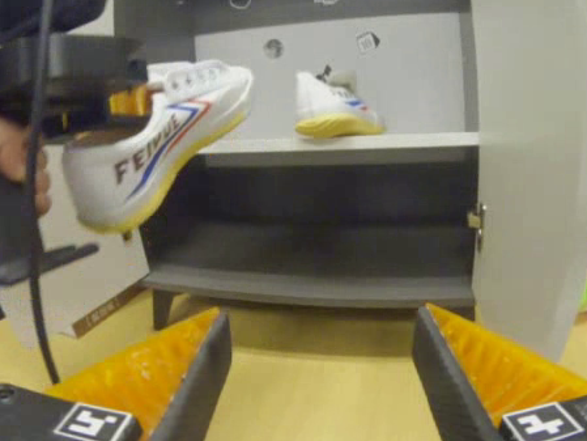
* **farther from camera (point (328, 292) vs point (183, 270)):** point (183, 270)
* **point-to-point distance point (328, 292)–point (286, 353):** 14.1 cm
* **d(point (183, 270), point (171, 255)):** 6.1 cm
* **farther object (point (7, 223) | point (199, 270)):** point (199, 270)
* **which farther point (305, 181) vs point (286, 353):** point (305, 181)
* **est. distance point (7, 223) to point (305, 181):** 58.3 cm
